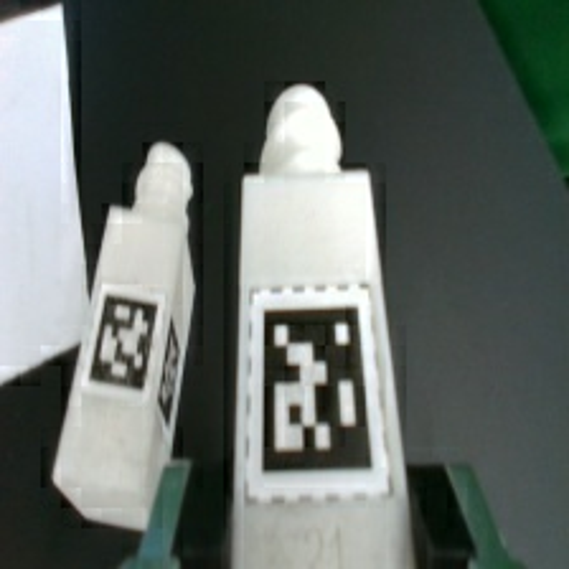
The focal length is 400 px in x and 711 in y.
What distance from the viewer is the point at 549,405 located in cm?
18.5

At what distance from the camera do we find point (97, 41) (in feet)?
0.772

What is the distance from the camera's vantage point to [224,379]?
17.7cm

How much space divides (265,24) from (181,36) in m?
0.051

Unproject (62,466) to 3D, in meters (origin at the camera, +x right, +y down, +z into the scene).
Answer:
(-0.075, 0.034, 0.133)

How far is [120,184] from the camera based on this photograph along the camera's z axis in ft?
0.682

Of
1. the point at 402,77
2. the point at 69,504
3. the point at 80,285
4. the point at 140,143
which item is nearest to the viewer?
the point at 69,504

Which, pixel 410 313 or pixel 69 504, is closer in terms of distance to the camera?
pixel 69 504

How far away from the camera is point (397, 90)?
0.780ft

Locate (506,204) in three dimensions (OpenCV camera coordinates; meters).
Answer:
(0.118, -0.023, 0.218)

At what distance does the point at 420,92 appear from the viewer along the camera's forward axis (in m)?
0.238

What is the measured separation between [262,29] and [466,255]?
13.9 centimetres

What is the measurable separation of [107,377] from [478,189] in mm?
190

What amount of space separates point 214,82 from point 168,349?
11.0 cm

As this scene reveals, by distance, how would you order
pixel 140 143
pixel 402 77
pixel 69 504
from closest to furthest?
pixel 69 504 < pixel 140 143 < pixel 402 77

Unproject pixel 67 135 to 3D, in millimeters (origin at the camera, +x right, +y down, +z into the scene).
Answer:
(-119, -44, 217)

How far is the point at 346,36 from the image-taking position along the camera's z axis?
24.9 cm

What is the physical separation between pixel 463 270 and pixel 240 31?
5.88 inches

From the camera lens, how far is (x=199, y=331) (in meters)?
0.183

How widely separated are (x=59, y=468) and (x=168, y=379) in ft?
0.129

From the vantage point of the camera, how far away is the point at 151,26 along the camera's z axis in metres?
0.241

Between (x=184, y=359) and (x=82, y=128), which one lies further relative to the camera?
(x=82, y=128)
